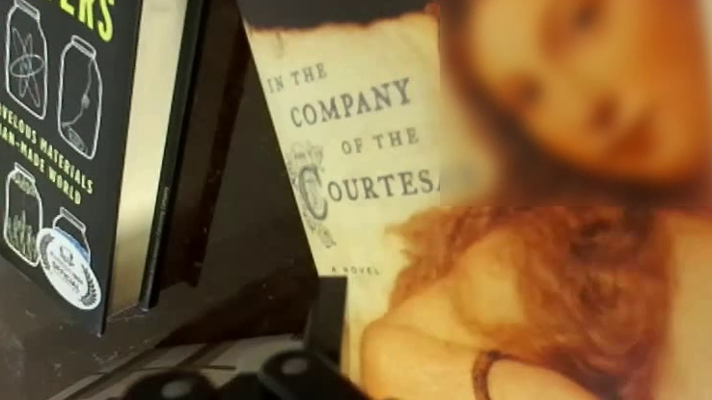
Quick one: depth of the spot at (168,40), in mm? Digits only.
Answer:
246
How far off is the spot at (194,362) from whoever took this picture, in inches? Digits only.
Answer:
10.9
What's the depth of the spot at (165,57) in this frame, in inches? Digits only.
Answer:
9.8
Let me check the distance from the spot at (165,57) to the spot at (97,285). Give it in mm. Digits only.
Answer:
106
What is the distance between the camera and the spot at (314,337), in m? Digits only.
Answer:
0.130
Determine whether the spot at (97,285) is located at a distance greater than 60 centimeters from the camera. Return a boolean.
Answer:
False
